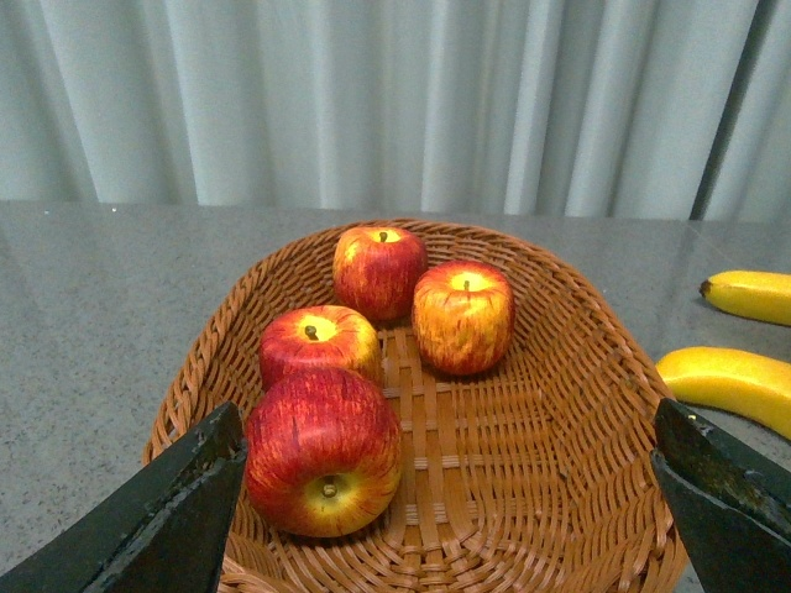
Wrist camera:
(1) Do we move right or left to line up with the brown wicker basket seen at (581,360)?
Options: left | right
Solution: right
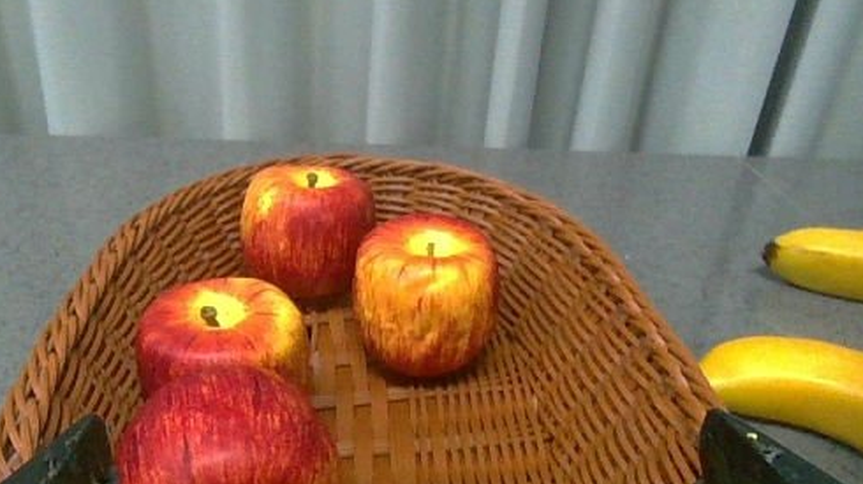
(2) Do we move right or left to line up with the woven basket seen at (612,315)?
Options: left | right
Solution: right
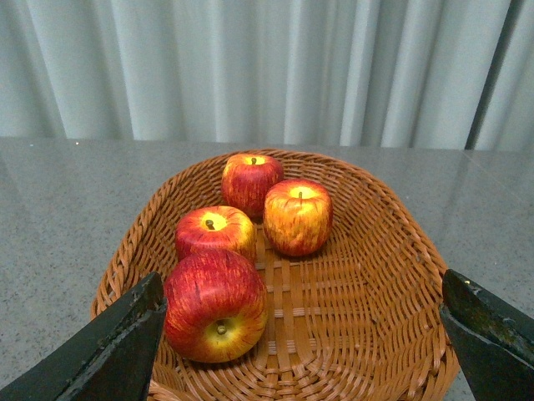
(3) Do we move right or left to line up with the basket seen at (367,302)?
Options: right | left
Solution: right
